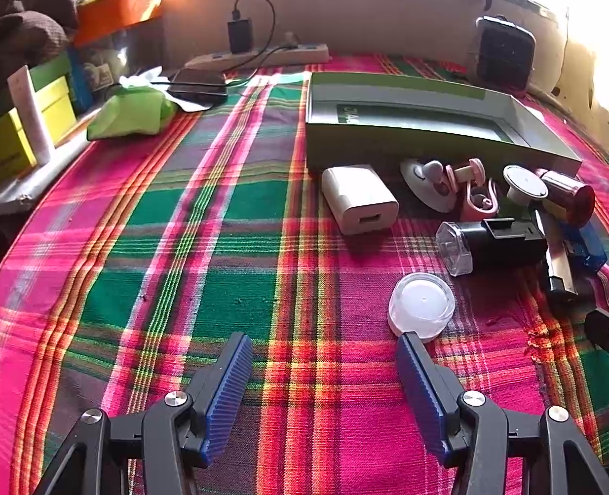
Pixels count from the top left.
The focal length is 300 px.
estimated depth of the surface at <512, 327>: 122 mm
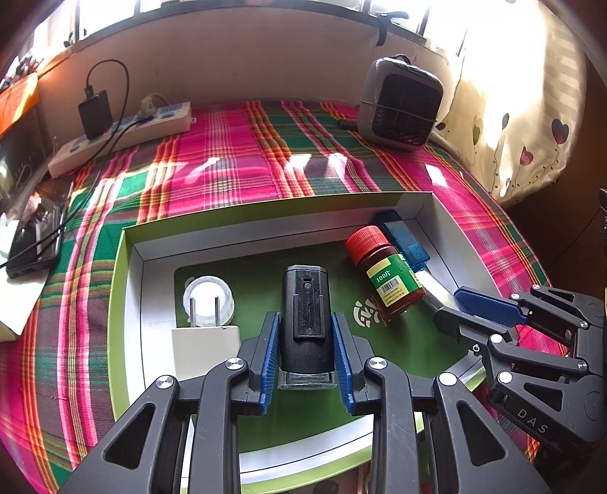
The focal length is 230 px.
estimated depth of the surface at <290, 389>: 107 mm
